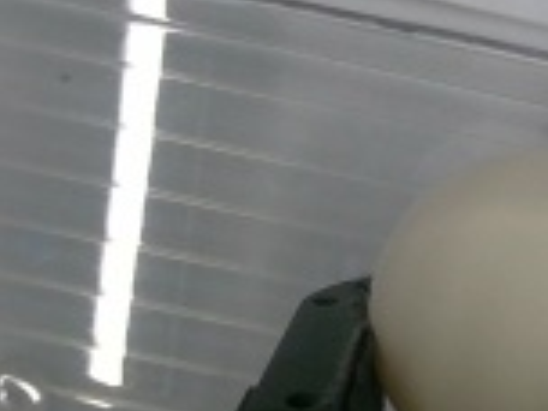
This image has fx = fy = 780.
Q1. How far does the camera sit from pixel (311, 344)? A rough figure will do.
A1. 3 in

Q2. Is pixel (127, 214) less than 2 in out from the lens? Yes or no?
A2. no

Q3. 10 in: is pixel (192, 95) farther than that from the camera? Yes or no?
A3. no

